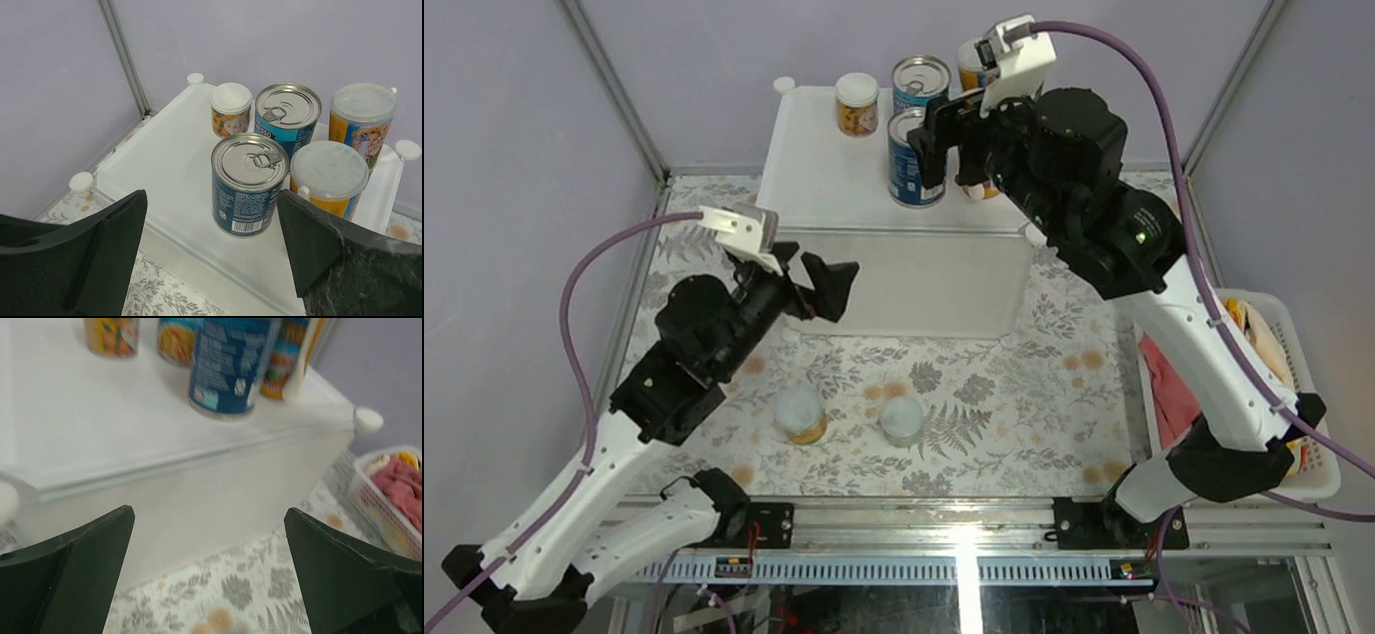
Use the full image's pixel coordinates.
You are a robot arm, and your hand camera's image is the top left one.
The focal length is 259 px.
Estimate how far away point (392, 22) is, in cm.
41.4
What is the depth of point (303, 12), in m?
0.47
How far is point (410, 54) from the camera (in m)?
0.43
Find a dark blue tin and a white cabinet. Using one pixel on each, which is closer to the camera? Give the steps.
Dark blue tin: pixel (249, 185), depth: about 26.7 cm
White cabinet: pixel (166, 151), depth: about 43.4 cm
Compare the depths: 26.7 < 43.4
Answer: dark blue tin
